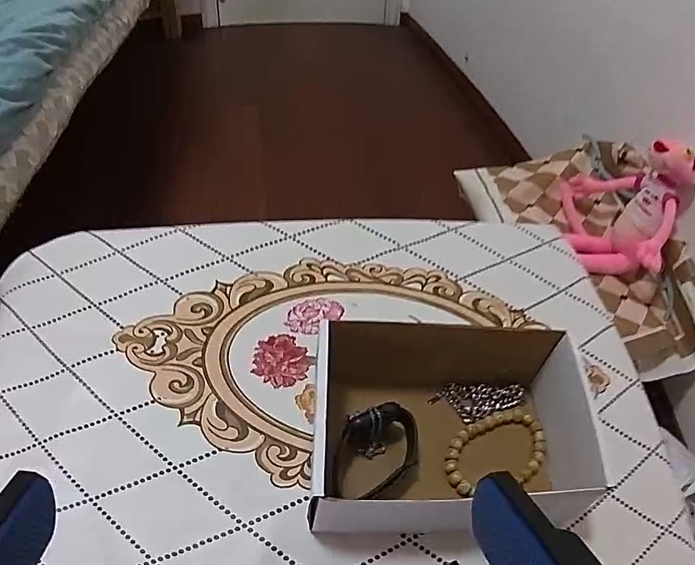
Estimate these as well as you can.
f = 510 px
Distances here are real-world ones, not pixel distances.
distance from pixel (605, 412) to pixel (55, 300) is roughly 49 centimeters
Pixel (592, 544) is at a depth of 30 centimeters.
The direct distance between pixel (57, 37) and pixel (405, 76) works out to 140 centimeters.
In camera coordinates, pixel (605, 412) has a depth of 38 centimeters.
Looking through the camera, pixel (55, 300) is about 40 centimeters away.
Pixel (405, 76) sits 185 centimeters from the camera.
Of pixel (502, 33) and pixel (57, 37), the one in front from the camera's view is pixel (57, 37).
